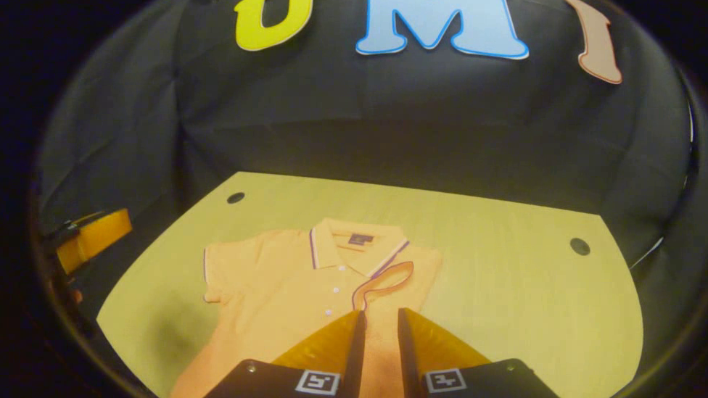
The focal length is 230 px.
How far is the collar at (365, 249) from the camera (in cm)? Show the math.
True size ~ 15.4 cm
Opposite edges: (310, 243), (397, 253)
Apparent size = sqrt((397 - 310)**2 + (253 - 243)**2) = 88 px
Depth = focal length * true size / apparent size = 230 * 15.4 / 88 = 40.2 cm
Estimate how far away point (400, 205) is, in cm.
51.6
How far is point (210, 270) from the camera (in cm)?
33.6
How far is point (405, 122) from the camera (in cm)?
48.8
